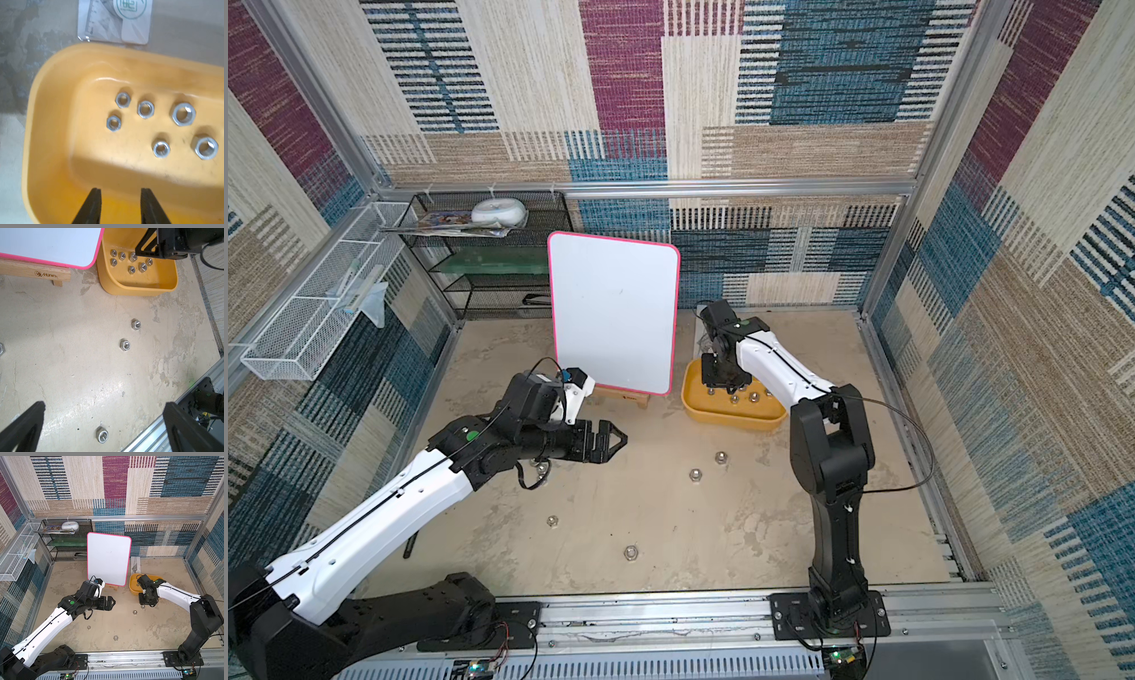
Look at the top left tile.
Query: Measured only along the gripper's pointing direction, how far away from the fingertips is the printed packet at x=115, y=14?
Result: The along-axis distance from the fingertips to the printed packet at x=115, y=14 works out to 0.124 meters.
